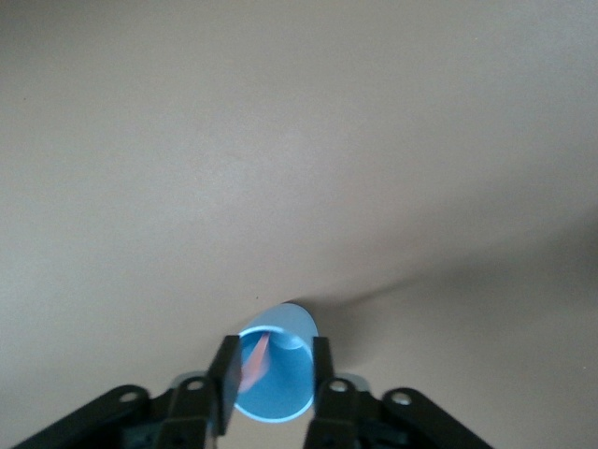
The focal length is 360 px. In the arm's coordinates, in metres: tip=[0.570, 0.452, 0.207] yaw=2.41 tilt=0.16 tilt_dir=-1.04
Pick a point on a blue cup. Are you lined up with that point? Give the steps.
Blue cup: pixel (281, 397)
Where the gripper would land: (319, 269)
Error right in the image ≈ -0.025 m
Error up in the image ≈ -0.091 m
Image right, in the arm's axes = (cos(yaw), sin(yaw)) = (cos(2.41), sin(2.41)) = (-0.744, 0.668)
Image up, in the arm's axes = (-sin(yaw), cos(yaw)) = (-0.668, -0.744)
Move = error right * image right + error up * image up = -0.025 * (-0.744, 0.668) + (-0.091) * (-0.668, -0.744) = (0.079, 0.051) m
Goal = tip + move = (0.570, 0.452) + (0.079, 0.051) = (0.649, 0.503) m
Distance to move = sqrt(0.079^2 + 0.051^2) = 0.094 m
Lined up (within 0.02 m)? 0.094 >= 0.02, so no
